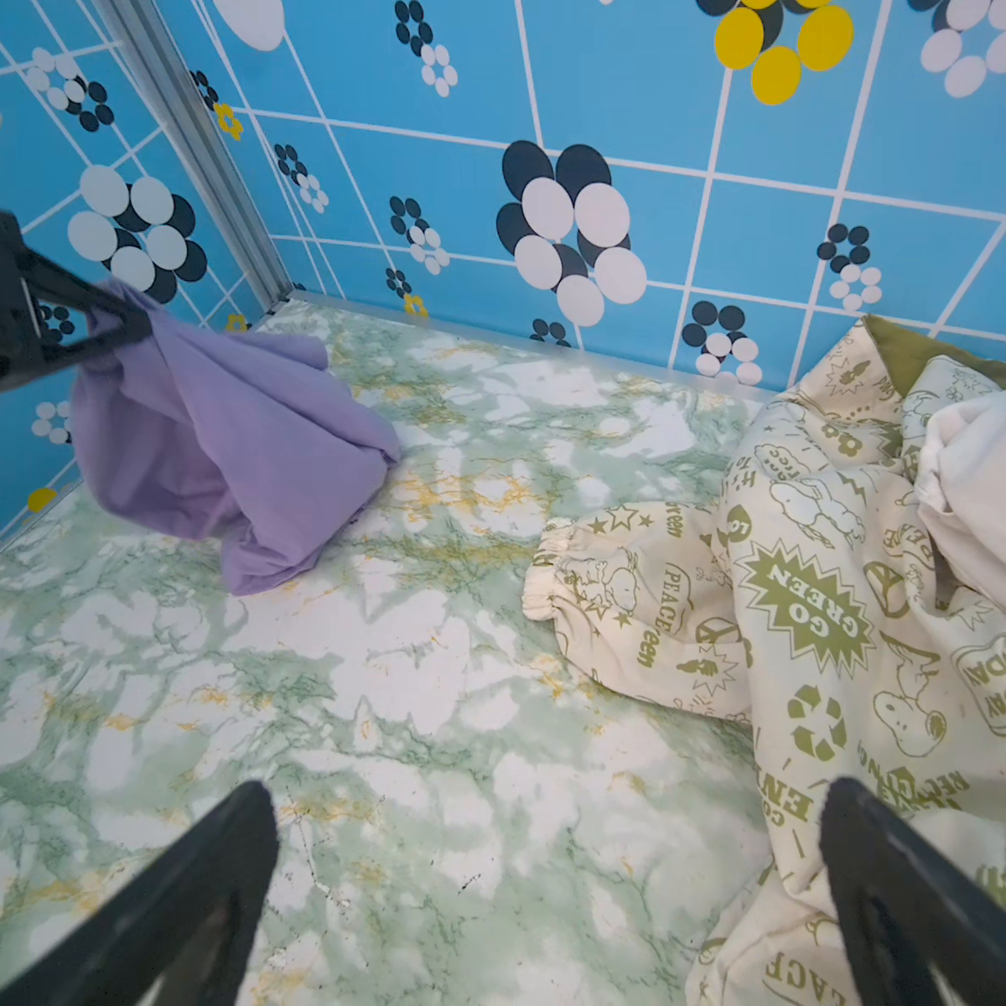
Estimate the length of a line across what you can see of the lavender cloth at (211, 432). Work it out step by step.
Actual span ≈ 17.4 cm
Endpoints: (149, 527), (275, 335)
Span in the image = √((275 - 149)² + (527 - 335)²) = 230 px
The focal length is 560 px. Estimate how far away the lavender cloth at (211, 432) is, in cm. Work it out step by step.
Depth = focal length · actual span / span in the image = 560 · 17.4 / 230 = 42.4 cm
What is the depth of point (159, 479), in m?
0.436
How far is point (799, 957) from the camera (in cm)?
25.6
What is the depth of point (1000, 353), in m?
0.448
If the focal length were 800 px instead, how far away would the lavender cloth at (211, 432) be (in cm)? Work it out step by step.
Depth = focal length · actual span / span in the image = 800 · 17.4 / 230 = 60.5 cm
